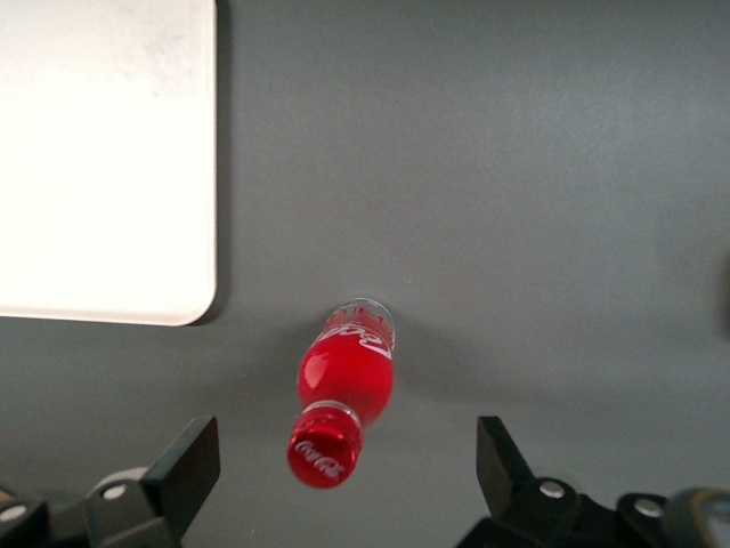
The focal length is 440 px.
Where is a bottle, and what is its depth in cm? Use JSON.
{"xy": [346, 371], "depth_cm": 21.2}
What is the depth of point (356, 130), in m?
0.326
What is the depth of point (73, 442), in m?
0.369
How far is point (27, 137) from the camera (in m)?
0.335
